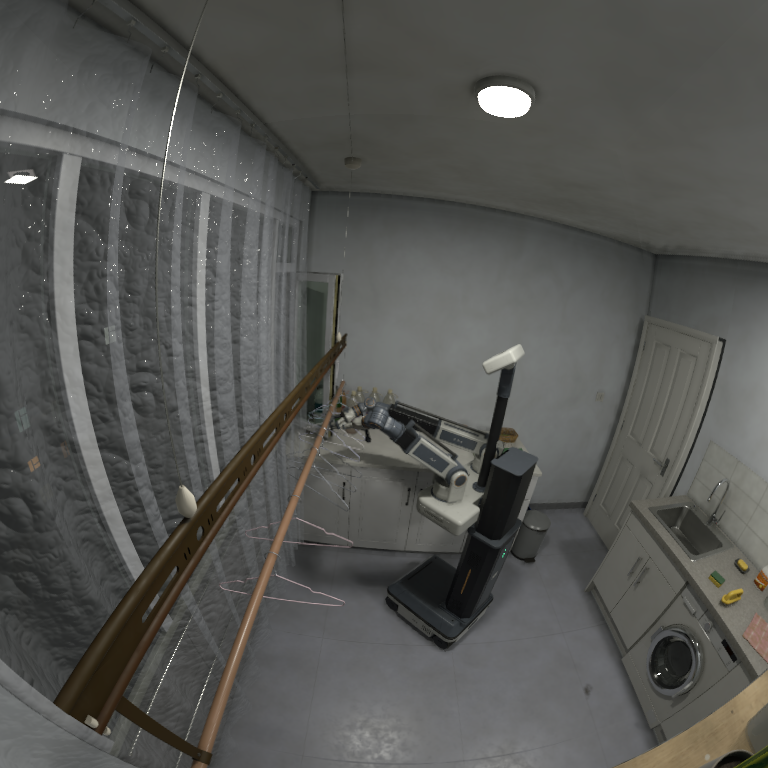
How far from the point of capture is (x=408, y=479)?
2222 millimetres

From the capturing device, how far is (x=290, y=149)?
1312mm

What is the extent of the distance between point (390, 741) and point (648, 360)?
10.513 ft

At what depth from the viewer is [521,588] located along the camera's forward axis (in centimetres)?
212.7

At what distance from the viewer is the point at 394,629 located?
1800mm

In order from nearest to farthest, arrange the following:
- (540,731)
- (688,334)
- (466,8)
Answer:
(466,8), (540,731), (688,334)

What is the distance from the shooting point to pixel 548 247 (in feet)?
7.52

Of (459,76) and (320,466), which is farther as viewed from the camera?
(320,466)

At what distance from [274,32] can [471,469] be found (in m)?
1.93

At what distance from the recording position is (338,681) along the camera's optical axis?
4.616ft

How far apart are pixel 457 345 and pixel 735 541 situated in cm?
251.2

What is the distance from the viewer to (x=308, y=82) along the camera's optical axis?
2.322 ft

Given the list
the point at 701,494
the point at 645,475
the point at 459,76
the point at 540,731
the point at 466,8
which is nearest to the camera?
the point at 466,8

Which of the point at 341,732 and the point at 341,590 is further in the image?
the point at 341,590

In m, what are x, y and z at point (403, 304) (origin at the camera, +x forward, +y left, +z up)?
(2.479, -0.143, 0.584)

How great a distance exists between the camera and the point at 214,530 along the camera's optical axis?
0.46m

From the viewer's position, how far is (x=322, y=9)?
15.14 inches

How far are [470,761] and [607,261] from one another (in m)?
3.50

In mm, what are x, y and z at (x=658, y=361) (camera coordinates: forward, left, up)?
(2157, -2217, 182)

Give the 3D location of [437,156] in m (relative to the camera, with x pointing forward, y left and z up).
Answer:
(1.322, -0.245, 1.040)

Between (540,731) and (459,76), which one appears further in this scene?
(540,731)

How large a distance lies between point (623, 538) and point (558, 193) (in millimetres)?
2199

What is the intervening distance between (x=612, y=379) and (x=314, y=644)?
10.188 ft
